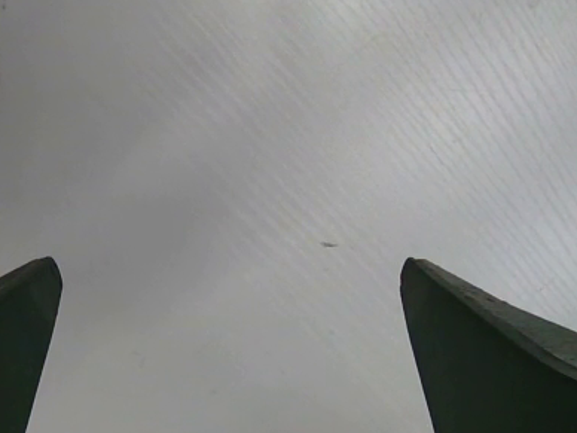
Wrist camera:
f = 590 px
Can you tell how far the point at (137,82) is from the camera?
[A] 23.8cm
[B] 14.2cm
[A] 23.8cm
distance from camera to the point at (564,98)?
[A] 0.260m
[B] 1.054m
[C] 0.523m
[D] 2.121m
[A] 0.260m
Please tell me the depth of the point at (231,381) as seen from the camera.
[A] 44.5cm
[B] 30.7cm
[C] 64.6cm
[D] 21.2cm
[B] 30.7cm
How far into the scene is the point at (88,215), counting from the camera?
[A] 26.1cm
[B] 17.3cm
[A] 26.1cm
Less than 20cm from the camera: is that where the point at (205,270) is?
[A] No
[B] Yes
[A] No
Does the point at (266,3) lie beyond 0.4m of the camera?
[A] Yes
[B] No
[B] No
